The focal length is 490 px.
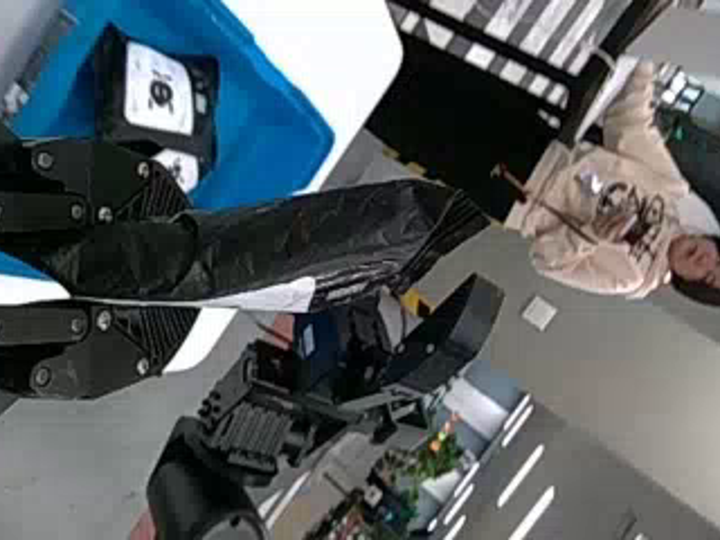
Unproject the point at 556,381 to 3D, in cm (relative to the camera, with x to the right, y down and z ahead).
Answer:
(92.7, 52.6, 229.7)

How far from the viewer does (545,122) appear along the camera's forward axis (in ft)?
5.238

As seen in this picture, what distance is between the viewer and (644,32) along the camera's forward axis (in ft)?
3.794

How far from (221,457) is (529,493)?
18.766 ft

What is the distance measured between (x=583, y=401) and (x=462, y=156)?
1.323 m

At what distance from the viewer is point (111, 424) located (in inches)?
88.72

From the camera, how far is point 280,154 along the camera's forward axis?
57.6cm

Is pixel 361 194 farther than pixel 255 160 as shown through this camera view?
No

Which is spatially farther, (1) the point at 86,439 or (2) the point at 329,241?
(1) the point at 86,439

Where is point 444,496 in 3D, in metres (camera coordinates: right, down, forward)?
(0.986, 2.652, 5.695)

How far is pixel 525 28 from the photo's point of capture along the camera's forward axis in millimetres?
3445

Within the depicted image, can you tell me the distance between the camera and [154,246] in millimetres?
127

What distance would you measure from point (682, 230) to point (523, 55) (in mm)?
731

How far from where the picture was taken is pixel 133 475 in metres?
2.668

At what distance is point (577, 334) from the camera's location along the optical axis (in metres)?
2.302

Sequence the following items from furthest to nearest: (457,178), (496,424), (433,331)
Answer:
1. (496,424)
2. (457,178)
3. (433,331)

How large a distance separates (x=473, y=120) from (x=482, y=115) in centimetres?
3.3

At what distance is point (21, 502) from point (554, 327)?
98.00 inches

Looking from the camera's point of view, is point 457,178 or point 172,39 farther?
point 457,178

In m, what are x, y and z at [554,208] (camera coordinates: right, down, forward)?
(0.613, -0.196, 1.535)

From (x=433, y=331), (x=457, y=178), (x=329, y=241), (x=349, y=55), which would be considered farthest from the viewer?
(x=457, y=178)

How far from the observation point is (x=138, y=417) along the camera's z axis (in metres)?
2.396

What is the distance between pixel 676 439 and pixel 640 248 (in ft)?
3.672
